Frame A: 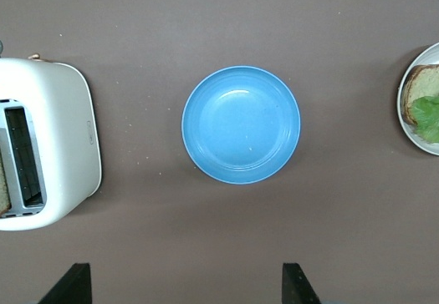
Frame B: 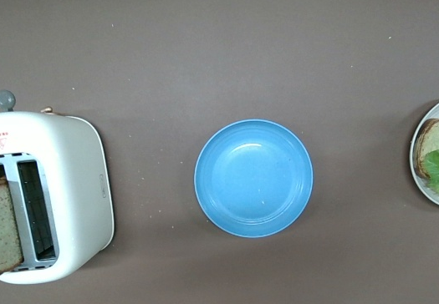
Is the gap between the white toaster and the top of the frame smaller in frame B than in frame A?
no
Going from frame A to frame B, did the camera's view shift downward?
no
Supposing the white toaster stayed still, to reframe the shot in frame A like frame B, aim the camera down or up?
up
